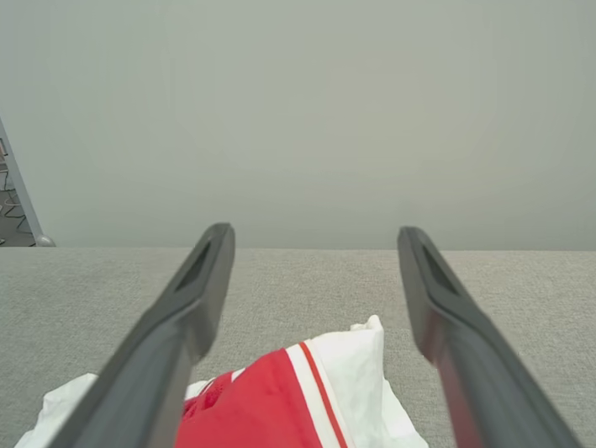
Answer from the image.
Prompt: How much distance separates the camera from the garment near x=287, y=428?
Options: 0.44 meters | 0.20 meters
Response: 0.20 meters

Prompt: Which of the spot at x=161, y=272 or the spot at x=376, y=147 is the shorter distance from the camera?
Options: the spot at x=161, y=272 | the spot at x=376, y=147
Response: the spot at x=161, y=272

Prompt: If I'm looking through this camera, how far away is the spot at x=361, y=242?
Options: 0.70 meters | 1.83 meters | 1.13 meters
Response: 0.70 meters

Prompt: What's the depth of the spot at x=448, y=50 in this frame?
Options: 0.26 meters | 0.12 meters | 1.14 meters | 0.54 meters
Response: 0.54 meters

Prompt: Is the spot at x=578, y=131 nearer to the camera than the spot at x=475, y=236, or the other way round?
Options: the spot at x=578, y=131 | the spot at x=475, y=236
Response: the spot at x=578, y=131

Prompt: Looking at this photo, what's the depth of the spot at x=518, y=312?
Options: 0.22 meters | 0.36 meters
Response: 0.36 meters

